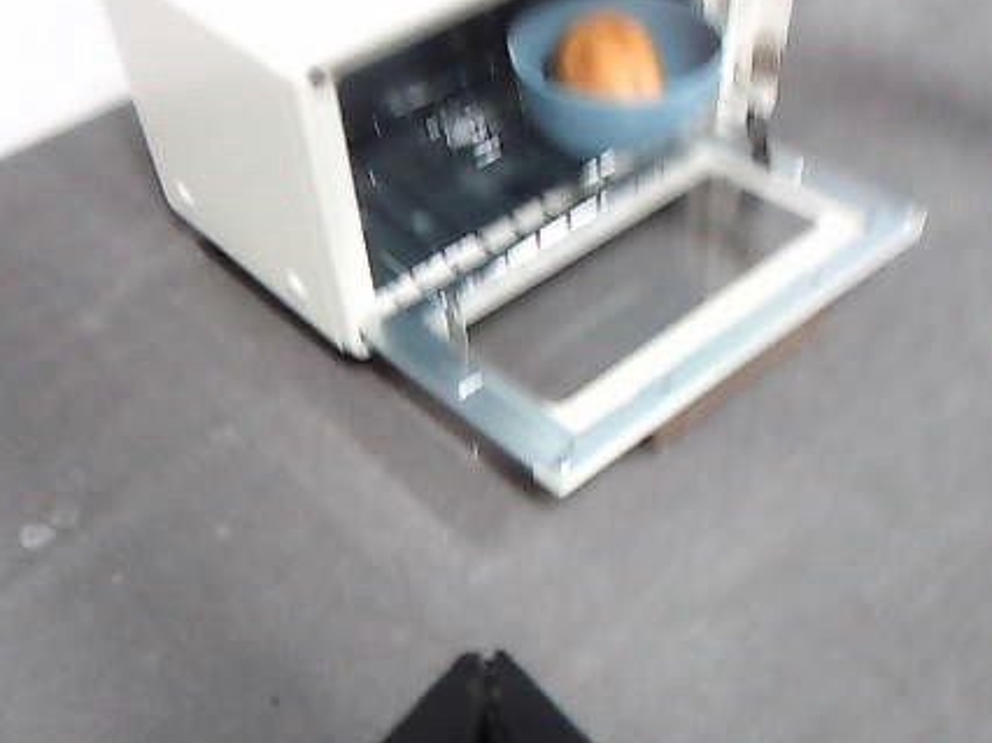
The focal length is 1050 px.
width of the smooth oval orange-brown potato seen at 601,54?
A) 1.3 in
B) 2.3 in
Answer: B)
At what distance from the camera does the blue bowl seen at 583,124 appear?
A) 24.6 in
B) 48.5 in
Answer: A)
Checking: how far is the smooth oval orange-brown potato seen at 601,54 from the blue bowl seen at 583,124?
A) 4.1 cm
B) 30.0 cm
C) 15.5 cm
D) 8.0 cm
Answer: A)
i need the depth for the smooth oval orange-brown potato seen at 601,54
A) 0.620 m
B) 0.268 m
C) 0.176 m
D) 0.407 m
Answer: A)
